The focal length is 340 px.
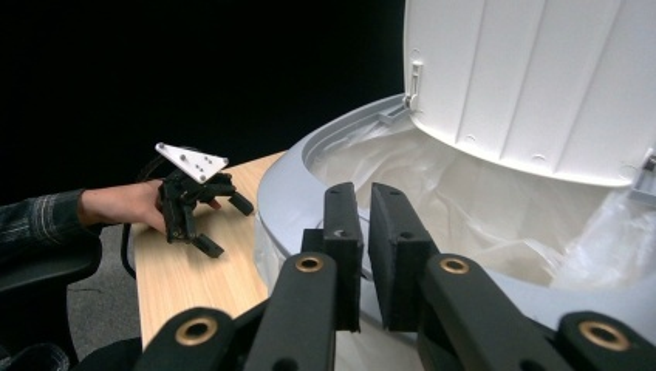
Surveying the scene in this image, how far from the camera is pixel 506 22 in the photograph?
0.20m

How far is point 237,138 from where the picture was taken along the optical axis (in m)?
0.95

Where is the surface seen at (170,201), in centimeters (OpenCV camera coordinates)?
(-20.7, 2.2, 44.5)

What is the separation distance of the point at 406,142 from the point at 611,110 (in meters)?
0.13

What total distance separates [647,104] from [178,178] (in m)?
0.46

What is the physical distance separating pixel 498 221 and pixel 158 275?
41.4 centimetres

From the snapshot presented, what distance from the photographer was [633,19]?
0.17 meters

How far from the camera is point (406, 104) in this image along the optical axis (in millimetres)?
261

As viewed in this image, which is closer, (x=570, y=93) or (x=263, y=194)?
(x=263, y=194)

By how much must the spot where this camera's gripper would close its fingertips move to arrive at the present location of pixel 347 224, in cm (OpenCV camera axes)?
(-0.4, 0.4, -2.5)

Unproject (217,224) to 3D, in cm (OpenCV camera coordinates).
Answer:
(-17.2, 6.2, 52.7)

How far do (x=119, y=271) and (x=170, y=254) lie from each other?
105.2 centimetres

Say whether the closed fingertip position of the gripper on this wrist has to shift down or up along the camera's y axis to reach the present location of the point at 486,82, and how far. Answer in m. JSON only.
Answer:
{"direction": "up", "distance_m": 0.074}

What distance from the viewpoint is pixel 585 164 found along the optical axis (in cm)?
19.9

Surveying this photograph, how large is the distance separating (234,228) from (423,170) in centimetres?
33.0

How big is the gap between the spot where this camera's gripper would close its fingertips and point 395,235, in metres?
0.03

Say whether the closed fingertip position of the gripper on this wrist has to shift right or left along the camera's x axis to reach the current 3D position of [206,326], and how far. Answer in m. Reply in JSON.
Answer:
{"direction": "left", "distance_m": 0.030}

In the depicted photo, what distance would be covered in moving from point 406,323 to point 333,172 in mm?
162

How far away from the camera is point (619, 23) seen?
16.8 cm

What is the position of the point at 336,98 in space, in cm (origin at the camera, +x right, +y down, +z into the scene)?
(2.8, -26.5, 102.2)

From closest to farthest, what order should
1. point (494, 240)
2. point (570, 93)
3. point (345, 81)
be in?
point (570, 93), point (494, 240), point (345, 81)

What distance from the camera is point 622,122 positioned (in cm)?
18.1

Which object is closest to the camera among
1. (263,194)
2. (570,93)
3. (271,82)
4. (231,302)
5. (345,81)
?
(263,194)

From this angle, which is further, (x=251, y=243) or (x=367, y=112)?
(x=251, y=243)

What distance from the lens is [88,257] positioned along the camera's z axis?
44.5 cm

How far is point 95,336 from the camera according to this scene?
1.09m

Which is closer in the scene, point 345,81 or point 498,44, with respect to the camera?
point 498,44
